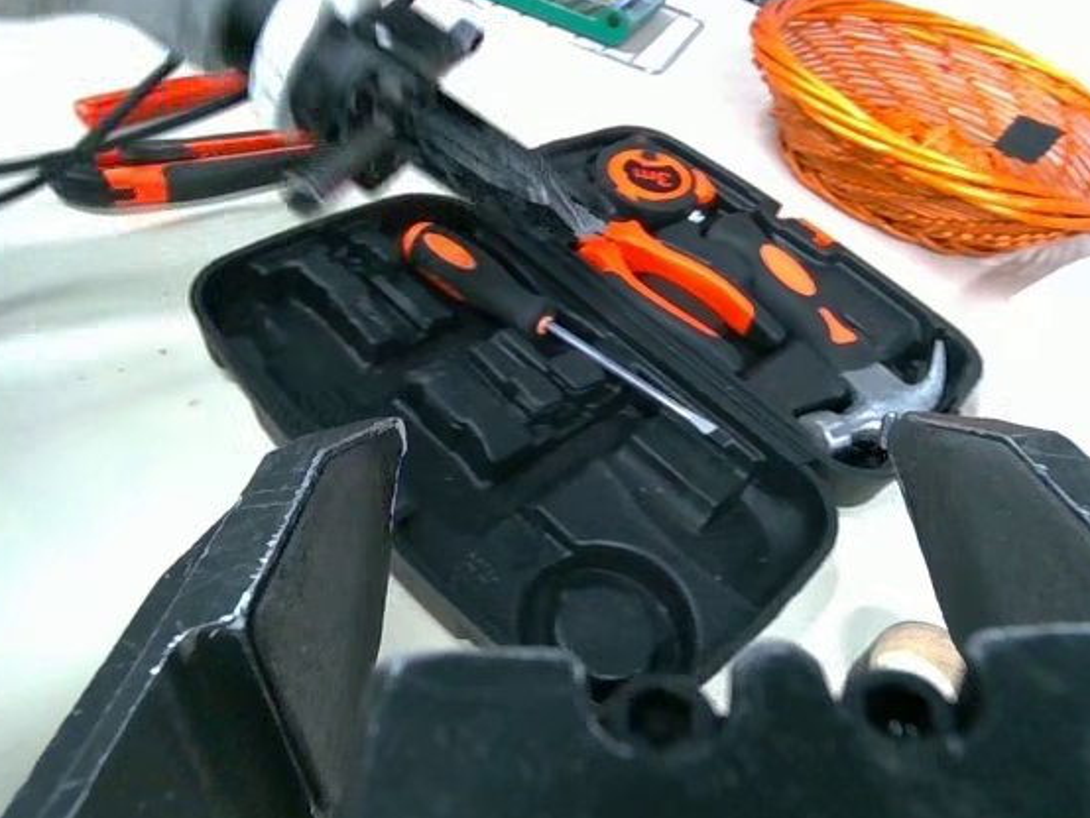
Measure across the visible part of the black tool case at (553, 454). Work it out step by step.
Real span ~ 23.7 cm
Opposite edges: (192, 300), (814, 566)
Span in the image = sqrt((814 - 192)**2 + (566 - 300)**2) = 676 px
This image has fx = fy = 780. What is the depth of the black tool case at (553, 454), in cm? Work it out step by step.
Distance from the camera = focal length * real span / span in the image = 780 * 23.7 / 676 = 27.3 cm
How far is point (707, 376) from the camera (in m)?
0.316
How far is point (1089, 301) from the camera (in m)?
0.472
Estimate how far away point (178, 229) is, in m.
0.342
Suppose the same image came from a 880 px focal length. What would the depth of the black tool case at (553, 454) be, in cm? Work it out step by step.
Distance from the camera = focal length * real span / span in the image = 880 * 23.7 / 676 = 30.9 cm
